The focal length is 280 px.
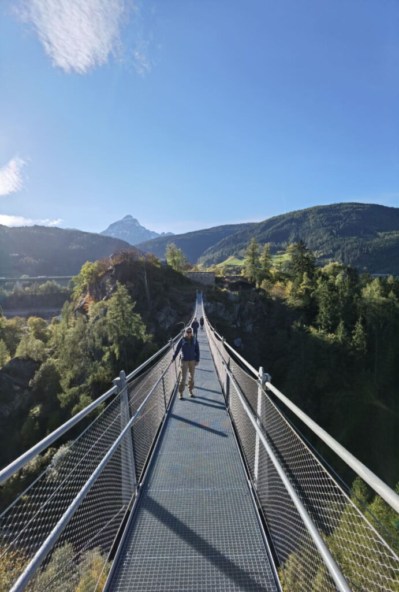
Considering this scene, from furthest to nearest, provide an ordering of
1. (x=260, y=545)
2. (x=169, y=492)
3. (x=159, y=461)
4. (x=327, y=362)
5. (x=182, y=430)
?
(x=327, y=362), (x=182, y=430), (x=159, y=461), (x=169, y=492), (x=260, y=545)

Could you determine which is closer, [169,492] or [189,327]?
[169,492]

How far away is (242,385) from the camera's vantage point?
5020 millimetres

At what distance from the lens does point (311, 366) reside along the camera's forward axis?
33.8 meters

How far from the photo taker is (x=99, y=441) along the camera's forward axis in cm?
290

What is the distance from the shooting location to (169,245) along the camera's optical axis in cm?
5216

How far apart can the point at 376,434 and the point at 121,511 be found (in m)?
36.3

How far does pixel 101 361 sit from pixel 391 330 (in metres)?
34.8

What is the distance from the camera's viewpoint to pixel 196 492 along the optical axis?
3492 mm

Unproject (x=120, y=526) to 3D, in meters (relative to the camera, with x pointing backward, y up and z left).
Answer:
(-2.94, -2.41, 0.82)

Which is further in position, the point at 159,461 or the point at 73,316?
the point at 73,316

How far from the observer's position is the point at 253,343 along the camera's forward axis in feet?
125

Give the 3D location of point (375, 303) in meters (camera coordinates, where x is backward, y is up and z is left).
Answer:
(-34.66, -0.96, -21.64)

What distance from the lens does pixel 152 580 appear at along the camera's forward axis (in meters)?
2.42

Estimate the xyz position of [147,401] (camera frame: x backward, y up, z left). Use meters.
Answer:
(-4.02, -1.50, 0.74)

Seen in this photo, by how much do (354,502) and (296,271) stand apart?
4337 centimetres

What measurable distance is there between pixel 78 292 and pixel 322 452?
41.5m

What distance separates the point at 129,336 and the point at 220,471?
26144mm

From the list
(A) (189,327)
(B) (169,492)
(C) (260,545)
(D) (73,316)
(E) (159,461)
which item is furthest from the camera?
(D) (73,316)

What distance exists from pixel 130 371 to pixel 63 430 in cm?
2706

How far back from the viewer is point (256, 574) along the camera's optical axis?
2.47 m

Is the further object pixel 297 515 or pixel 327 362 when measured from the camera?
pixel 327 362

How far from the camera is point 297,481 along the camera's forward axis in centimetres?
405
